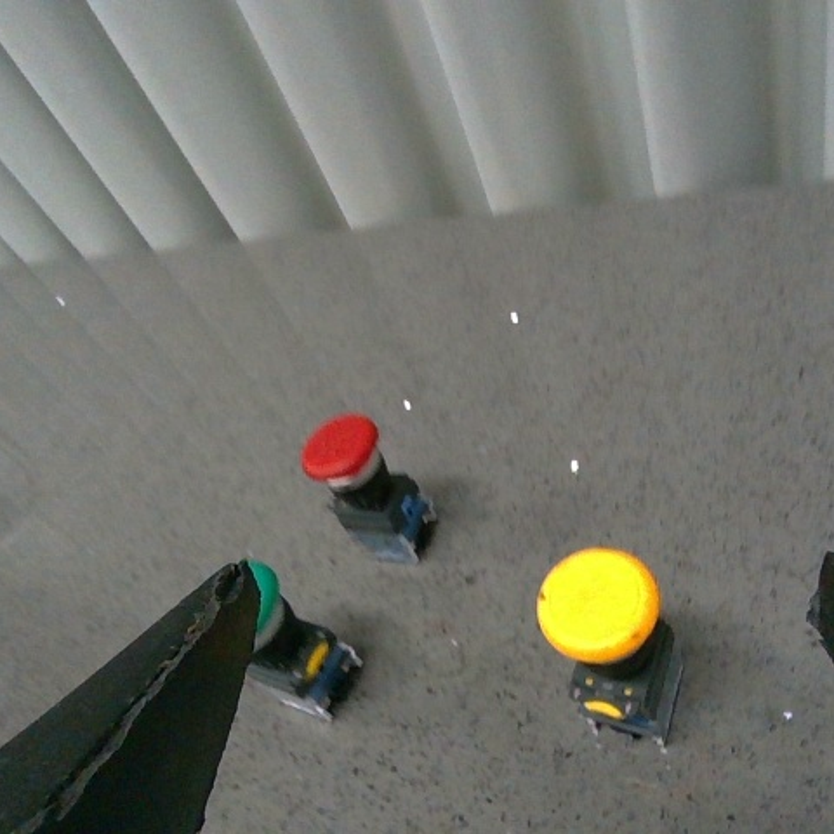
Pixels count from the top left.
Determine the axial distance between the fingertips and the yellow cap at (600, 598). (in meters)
The gripper's remaining advance to be level with the yellow cap at (600, 598) is 0.085 m.
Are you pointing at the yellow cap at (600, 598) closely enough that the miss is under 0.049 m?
nope
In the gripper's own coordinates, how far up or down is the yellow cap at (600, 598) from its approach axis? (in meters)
For the arm to point straight at the yellow cap at (600, 598), its up/down shift in the end effector's frame is 0.086 m down.
